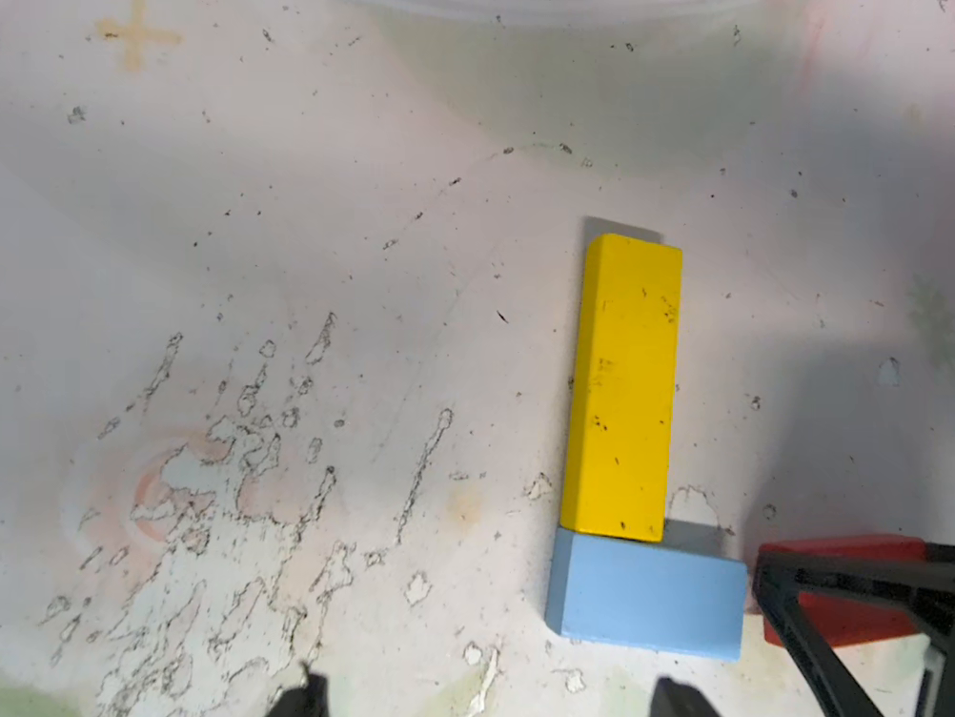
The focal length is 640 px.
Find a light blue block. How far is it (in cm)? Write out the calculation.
Location: (643, 595)
Endpoints: (550, 580), (742, 612)
Size in pixels = √((742 − 550)² + (612 − 580)²) = 195 px
Physical size ≈ 6.2 cm
Distance = focal length × physical size ÷ size in pixels = 640 × 6.2 ÷ 195 = 20.3 cm
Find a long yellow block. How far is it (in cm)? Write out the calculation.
Location: (618, 393)
Endpoints: (574, 382), (673, 392)
Size in pixels = √((673 − 574)² + (392 − 382)²) = 100 px
Physical size ≈ 3.3 cm
Distance = focal length × physical size ÷ size in pixels = 640 × 3.3 ÷ 100 = 21.1 cm
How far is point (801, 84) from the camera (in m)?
0.254
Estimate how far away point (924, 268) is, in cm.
25.5
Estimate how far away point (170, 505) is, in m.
0.183
